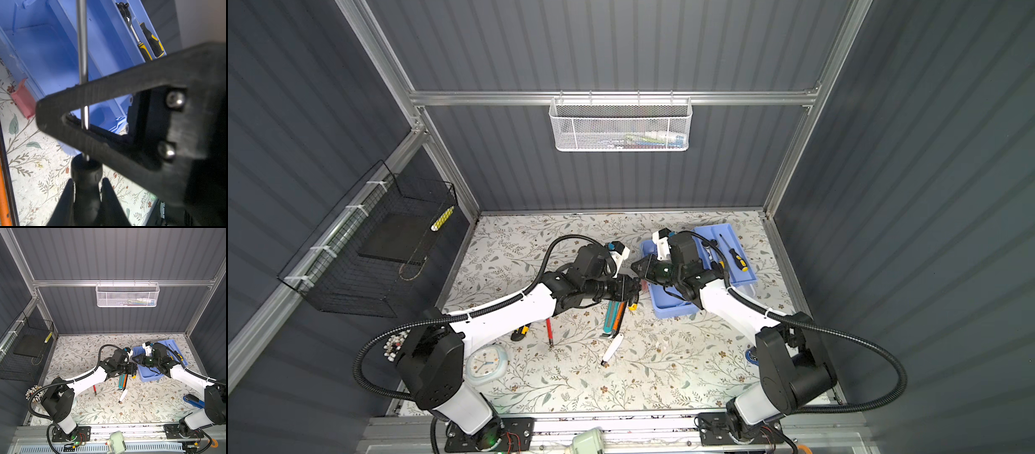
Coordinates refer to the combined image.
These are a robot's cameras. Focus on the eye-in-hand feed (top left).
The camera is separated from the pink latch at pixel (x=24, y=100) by 7.3 inches.
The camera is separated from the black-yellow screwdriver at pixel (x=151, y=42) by 12.1 inches.
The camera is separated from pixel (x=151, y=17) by 20.7 inches.
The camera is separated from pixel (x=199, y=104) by 2.2 inches.
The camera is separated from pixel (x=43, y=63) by 9.3 inches.
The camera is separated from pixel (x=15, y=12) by 7.1 inches.
